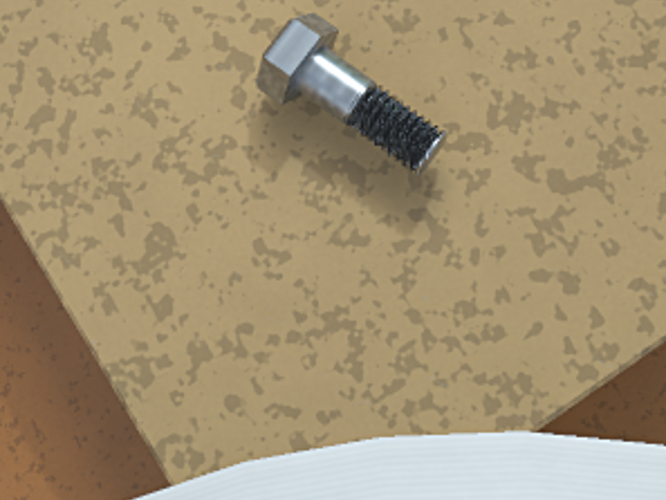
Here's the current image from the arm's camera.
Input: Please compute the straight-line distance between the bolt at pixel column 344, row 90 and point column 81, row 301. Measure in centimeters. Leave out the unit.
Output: 5.2
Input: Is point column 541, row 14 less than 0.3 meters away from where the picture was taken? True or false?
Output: True
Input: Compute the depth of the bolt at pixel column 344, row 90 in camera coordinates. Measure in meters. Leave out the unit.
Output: 0.160
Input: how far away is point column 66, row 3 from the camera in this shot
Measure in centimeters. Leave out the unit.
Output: 17.7
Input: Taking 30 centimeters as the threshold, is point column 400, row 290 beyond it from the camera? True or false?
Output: False
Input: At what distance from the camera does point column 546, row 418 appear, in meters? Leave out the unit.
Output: 0.163
